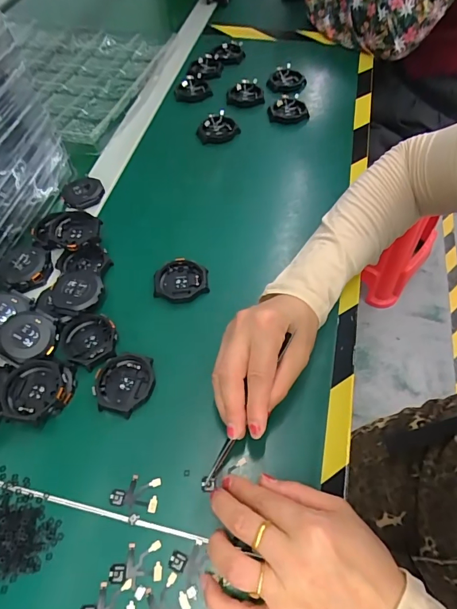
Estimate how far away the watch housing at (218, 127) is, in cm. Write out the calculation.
Edge pixels: (196, 131), (240, 131)
Real size ≈ 6.0 cm
Size in the image = 240 - 196 = 44 px
Focal length ≈ 390 px
Depth = focal length · real size / size in the image = 390 · 6.0 / 44 = 53.2 cm
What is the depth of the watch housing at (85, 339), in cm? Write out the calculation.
Edge pixels: (60, 342), (116, 342)
Real size ≈ 5.2 cm
Size in the image = 116 - 60 = 56 px
Depth = focal length · real size / size in the image = 390 · 5.2 / 56 = 36.2 cm
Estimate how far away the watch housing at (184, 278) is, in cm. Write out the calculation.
Edge pixels: (153, 280), (208, 280)
Real size ≈ 5.5 cm
Size in the image = 208 - 153 = 55 px
Depth = focal length · real size / size in the image = 390 · 5.5 / 55 = 39.0 cm
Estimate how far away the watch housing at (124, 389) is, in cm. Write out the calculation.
Edge pixels: (127, 353), (127, 418)
Real size ≈ 5.5 cm
Size in the image = 418 - 353 = 65 px
Depth = focal length · real size / size in the image = 390 · 5.5 / 65 = 33.0 cm
